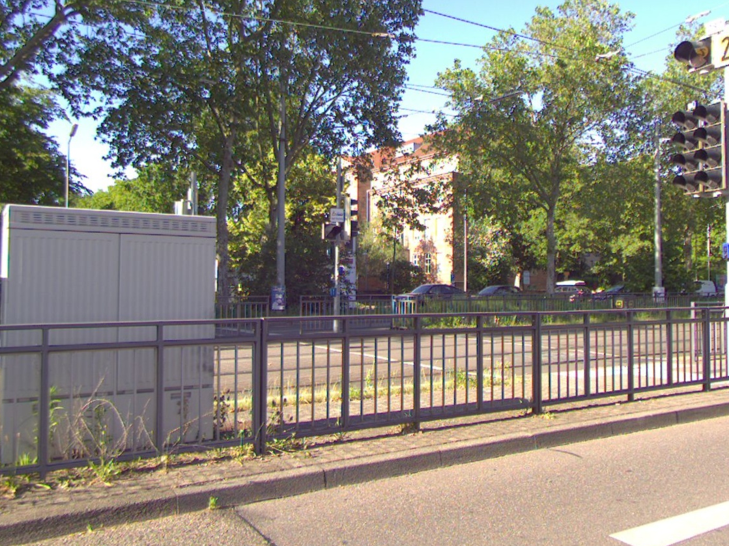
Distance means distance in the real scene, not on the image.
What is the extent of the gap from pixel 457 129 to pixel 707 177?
27.7 meters

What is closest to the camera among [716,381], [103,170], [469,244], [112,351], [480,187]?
[112,351]

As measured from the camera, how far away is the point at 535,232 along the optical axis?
2394 inches

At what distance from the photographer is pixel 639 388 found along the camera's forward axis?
736 cm

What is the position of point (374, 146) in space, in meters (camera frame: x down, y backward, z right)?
(-5.48, -28.86, 0.45)

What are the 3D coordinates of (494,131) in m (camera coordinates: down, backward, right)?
(-7.90, -37.28, 7.49)

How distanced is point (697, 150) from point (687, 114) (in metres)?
0.46

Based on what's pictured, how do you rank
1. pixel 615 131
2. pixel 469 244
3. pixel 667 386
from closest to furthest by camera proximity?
pixel 667 386 < pixel 615 131 < pixel 469 244

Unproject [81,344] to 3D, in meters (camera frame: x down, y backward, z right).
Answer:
(0.43, -3.99, -1.78)

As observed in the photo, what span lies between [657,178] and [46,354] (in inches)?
1710

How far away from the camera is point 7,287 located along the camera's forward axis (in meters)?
4.01

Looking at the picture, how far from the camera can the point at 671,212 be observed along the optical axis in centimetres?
4216

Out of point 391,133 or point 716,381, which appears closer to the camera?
point 716,381

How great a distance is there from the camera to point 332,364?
9.41m

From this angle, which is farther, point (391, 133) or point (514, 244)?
point (514, 244)

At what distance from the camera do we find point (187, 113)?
69.3 feet

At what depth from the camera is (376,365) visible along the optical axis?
9.63 m

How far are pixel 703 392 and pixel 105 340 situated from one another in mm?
6204

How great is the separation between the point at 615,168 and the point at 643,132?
4403 millimetres

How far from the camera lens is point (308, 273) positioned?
82.8 feet

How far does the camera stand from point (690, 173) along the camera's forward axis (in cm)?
847

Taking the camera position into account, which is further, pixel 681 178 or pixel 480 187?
pixel 480 187

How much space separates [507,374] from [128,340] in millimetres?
5648
